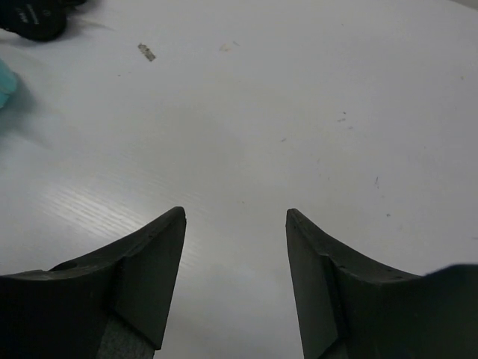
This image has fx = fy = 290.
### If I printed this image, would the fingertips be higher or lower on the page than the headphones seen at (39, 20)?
The fingertips are lower in the image.

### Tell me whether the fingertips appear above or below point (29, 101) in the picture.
In the picture, the fingertips are below point (29, 101).

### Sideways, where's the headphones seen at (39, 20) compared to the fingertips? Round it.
To be in line with the headphones seen at (39, 20), the fingertips should slide 0.23 m to the left.

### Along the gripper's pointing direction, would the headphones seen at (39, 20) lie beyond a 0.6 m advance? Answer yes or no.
no

